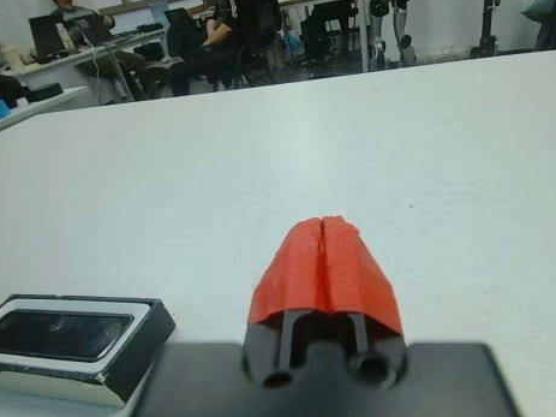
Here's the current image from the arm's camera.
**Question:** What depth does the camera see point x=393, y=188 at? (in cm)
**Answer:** 27.0

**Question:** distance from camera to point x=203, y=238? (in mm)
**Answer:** 270

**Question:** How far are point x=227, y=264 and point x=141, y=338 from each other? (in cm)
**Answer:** 7.4

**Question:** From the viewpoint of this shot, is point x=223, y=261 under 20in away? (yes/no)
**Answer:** yes

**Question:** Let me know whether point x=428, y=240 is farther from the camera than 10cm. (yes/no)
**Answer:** yes

